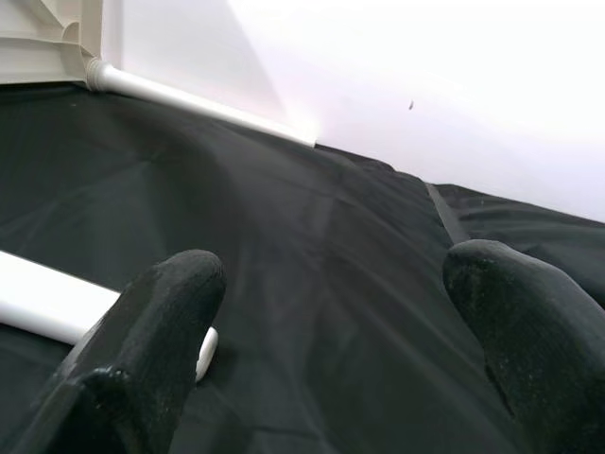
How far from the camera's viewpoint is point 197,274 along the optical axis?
0.083 m

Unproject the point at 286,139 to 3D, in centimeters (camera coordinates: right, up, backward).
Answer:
(-2.0, 13.3, -61.2)

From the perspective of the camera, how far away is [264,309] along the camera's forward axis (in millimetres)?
197

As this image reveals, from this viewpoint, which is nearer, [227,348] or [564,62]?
[227,348]

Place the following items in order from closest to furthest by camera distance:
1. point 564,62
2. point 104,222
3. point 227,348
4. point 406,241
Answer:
1. point 227,348
2. point 104,222
3. point 406,241
4. point 564,62

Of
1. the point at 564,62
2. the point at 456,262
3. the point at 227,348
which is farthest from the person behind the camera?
the point at 564,62

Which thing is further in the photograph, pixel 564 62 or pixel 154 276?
pixel 564 62

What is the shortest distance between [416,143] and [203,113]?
0.362m

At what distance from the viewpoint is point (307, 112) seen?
0.647m

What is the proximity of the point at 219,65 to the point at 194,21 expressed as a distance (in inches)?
3.12

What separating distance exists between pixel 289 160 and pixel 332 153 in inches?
4.68

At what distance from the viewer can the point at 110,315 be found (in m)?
0.066

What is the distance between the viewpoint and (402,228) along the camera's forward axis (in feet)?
1.209

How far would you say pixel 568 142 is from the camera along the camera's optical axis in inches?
22.91

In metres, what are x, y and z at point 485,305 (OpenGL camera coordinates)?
(0.041, -0.018, -0.083)

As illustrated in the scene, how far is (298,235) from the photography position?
0.954ft

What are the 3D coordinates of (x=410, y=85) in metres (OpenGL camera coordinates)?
(0.178, 0.219, -0.607)

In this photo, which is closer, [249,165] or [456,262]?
[456,262]

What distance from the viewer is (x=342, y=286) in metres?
0.236

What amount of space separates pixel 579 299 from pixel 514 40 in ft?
2.045

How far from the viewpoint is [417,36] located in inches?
22.81

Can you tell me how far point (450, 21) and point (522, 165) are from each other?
0.823ft

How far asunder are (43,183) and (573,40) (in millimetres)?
669
